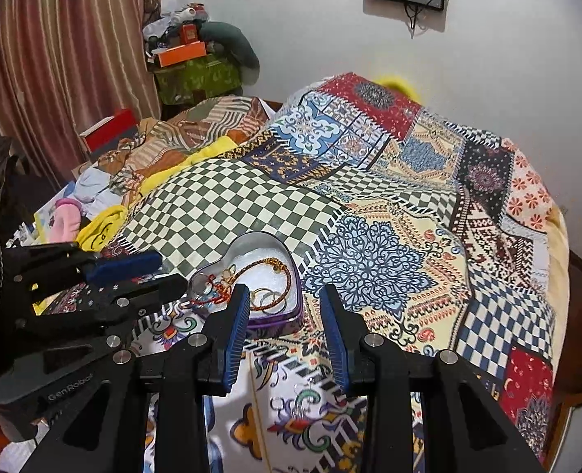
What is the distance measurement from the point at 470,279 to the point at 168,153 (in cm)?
84.3

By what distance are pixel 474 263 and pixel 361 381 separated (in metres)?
0.301

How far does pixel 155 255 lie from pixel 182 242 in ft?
0.339

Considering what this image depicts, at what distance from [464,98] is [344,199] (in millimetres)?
1161

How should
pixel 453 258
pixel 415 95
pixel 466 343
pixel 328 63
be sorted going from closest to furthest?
pixel 466 343
pixel 453 258
pixel 415 95
pixel 328 63

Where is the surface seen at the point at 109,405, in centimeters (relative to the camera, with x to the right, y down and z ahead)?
(-4.8, 4.6, 4.3)

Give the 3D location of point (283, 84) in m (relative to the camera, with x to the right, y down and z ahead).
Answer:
(-0.039, -0.971, 1.413)

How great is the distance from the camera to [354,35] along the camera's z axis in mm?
975

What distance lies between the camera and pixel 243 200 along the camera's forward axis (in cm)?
30.2

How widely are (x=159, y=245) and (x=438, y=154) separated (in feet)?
1.923

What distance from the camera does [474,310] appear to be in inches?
7.63

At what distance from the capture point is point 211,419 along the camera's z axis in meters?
0.135

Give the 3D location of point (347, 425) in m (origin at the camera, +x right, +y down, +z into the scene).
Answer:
(0.040, 0.131, 0.137)

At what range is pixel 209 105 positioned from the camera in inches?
39.07

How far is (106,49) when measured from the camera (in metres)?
0.966

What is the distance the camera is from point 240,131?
0.875m

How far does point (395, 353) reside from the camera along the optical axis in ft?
0.231

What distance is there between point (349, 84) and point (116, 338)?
27.27 inches

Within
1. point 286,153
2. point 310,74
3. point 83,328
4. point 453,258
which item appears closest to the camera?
point 83,328

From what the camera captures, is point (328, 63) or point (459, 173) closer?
point (459, 173)

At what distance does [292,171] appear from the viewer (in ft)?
1.212

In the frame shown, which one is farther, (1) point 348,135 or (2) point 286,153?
(1) point 348,135

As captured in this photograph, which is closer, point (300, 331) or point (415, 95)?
point (300, 331)
